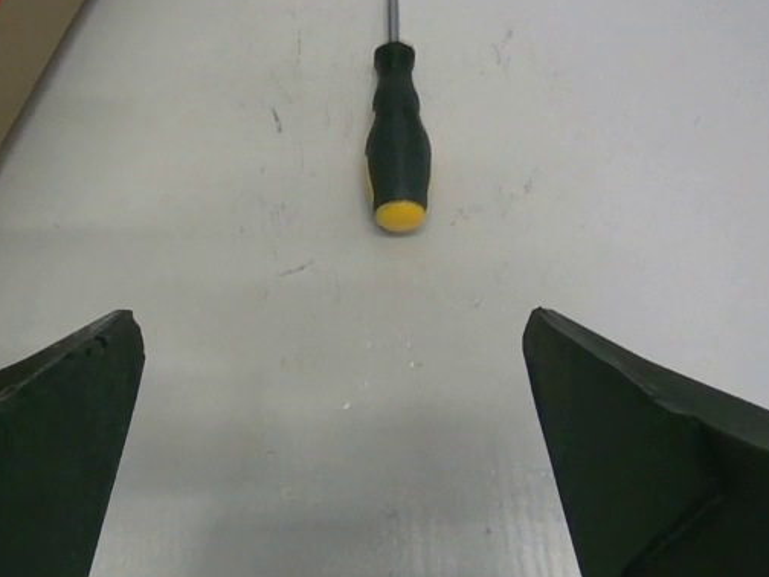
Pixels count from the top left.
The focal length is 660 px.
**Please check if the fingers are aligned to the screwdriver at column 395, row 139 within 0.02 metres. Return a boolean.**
false

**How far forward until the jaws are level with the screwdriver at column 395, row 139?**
The screwdriver at column 395, row 139 is 10.5 centimetres ahead.

